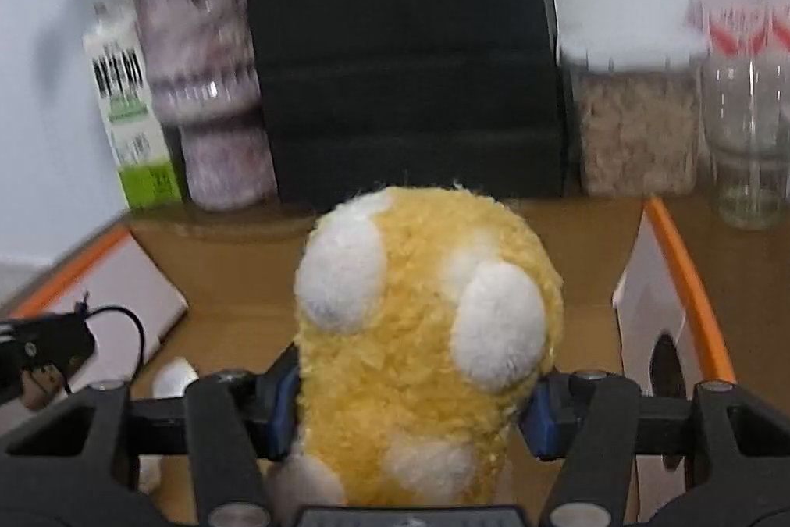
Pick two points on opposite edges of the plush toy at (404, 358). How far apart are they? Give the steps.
Physical size ≈ 4.3 cm
Edge pixels: (297, 345), (537, 376)
Size in pixels = sqrt((537 - 297)^2 + (376 - 345)^2) = 242 px
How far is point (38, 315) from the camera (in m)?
0.266
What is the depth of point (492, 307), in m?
0.092
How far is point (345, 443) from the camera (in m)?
0.093
